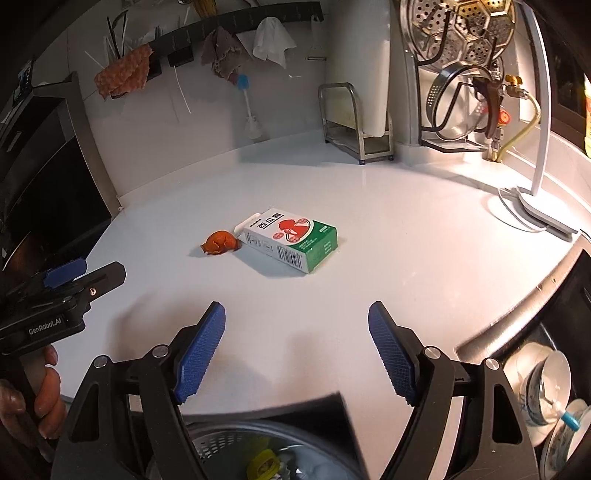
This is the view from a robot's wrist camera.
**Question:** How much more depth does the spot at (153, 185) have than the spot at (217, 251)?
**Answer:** approx. 10.8 inches

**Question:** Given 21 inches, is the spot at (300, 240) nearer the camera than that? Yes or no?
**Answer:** yes

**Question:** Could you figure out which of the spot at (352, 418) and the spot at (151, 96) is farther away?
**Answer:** the spot at (151, 96)

